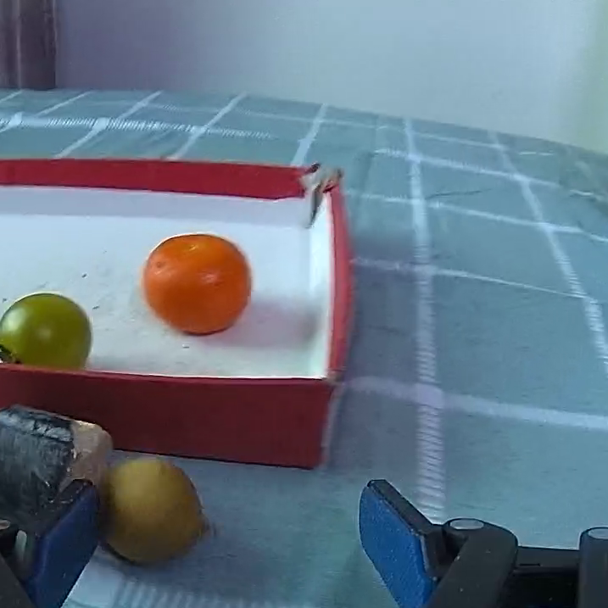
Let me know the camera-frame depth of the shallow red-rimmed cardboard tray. approximately 0.187 m
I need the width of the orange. approximately 0.044 m
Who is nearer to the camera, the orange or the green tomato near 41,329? the green tomato
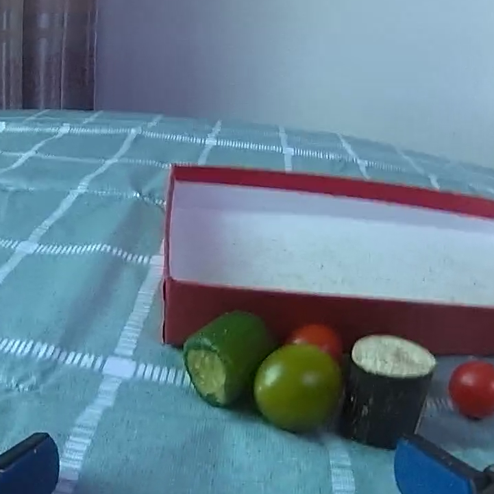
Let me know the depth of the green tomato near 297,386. approximately 0.184 m
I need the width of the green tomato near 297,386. approximately 0.033 m
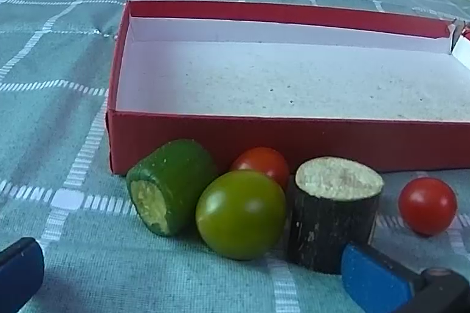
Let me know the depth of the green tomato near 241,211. approximately 0.157 m
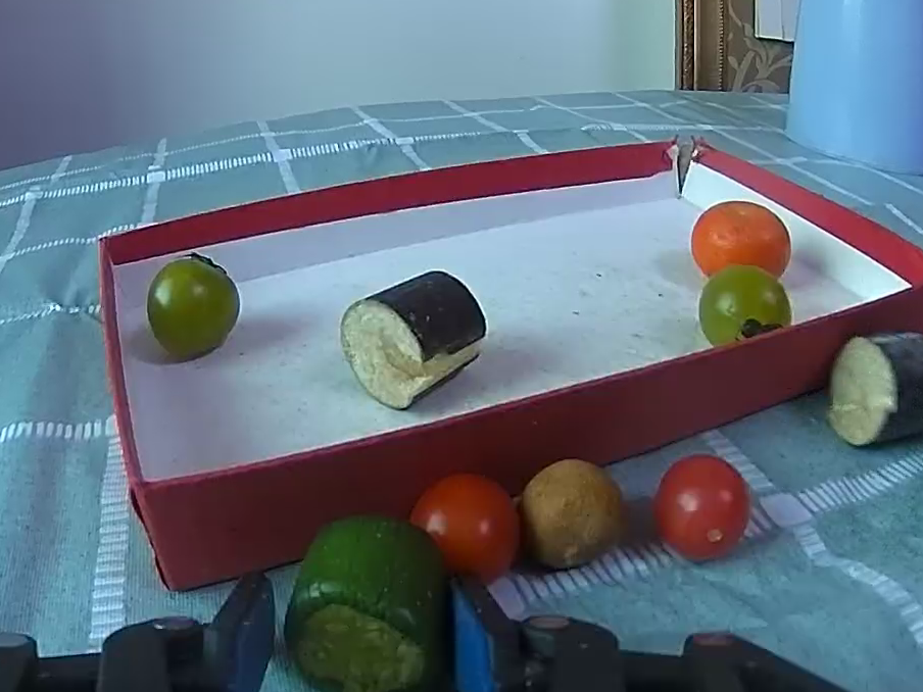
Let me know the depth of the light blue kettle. approximately 0.464 m
